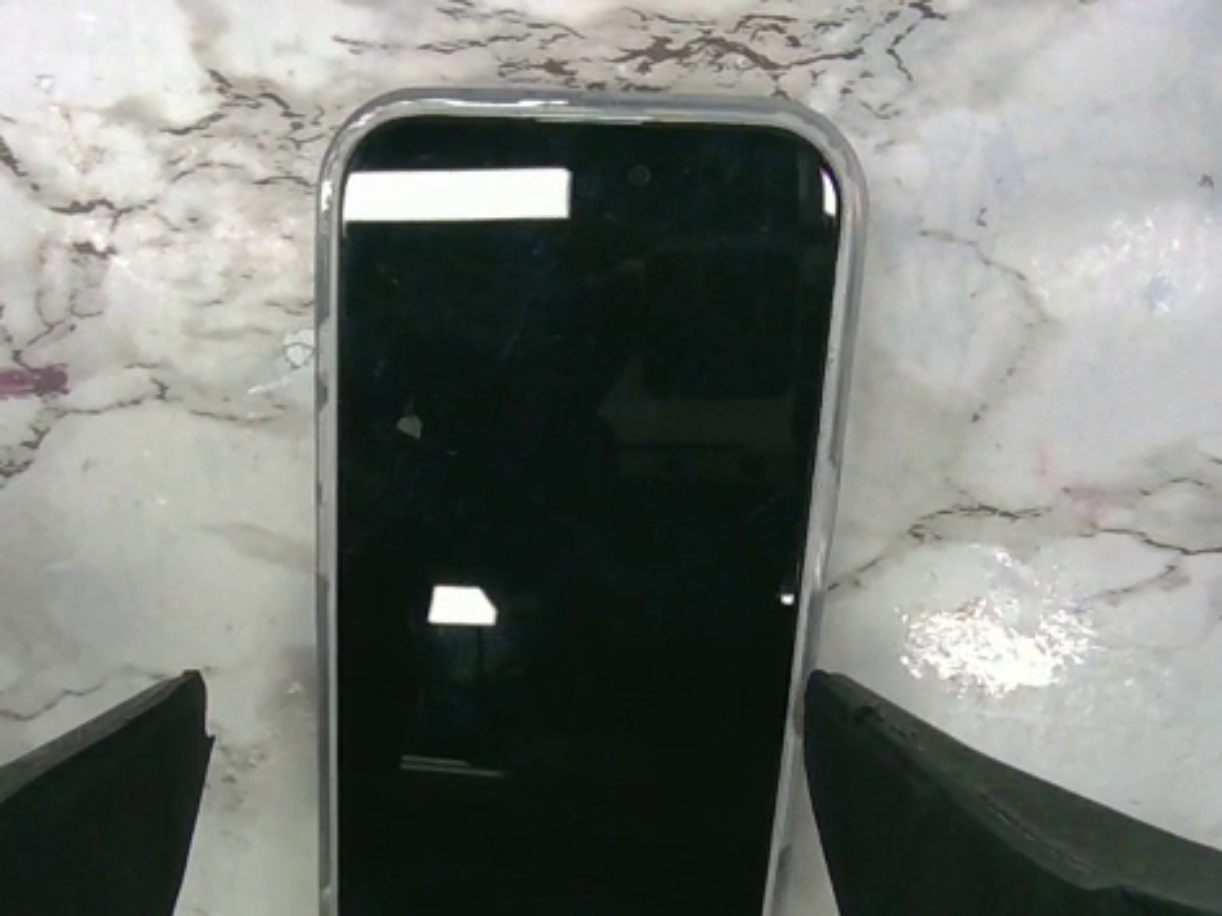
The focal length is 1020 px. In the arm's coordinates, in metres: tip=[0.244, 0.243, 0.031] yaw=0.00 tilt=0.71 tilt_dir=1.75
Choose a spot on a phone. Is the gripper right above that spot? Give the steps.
Phone: pixel (587, 297)
Where the gripper would land: (511, 687)
Offset right in the image ≈ 0.012 m
Offset up in the image ≈ 0.057 m
Image right, in the arm's axes = (cos(yaw), sin(yaw)) = (cos(0.00), sin(0.00)) = (1.000, 0.000)
Image up, in the arm's axes = (-sin(yaw), cos(yaw)) = (0.000, 1.000)
Move = offset right × image right + offset up × image up = 0.012 × (1.000, 0.000) + 0.057 × (0.000, 1.000) = (0.012, 0.057) m
New position = tip + move = (0.244, 0.243) + (0.012, 0.057) = (0.256, 0.300) m
Distance to move = √(0.012² + 0.057²) = 0.058 m
Lined up (within 0.02 m)? 0.058 ≥ 0.02, so no
